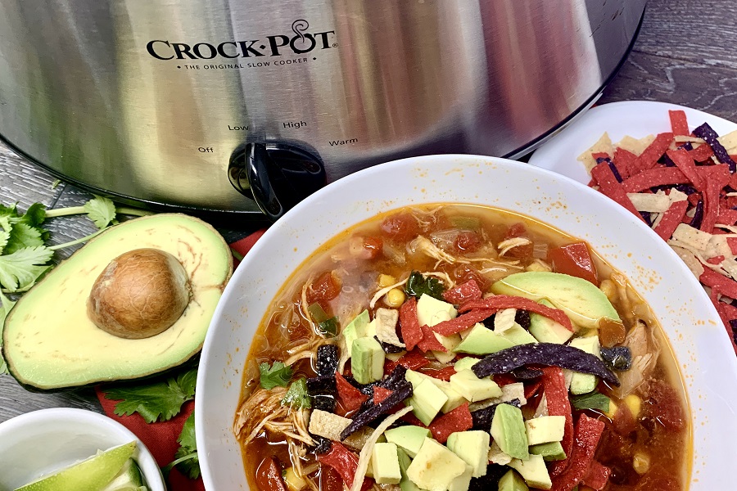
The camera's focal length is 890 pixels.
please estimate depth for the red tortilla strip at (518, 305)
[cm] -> The red tortilla strip at (518, 305) sits about 33.4 cm away.
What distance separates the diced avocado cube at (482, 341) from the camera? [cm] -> Estimated at 32.8 cm.
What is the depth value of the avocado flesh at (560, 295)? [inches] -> It's roughly 13.5 in from the lens.
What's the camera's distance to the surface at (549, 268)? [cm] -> The depth is 35.8 cm.
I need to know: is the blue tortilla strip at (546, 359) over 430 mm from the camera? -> No
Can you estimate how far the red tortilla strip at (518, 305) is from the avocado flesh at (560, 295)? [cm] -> They're about 2.0 cm apart.
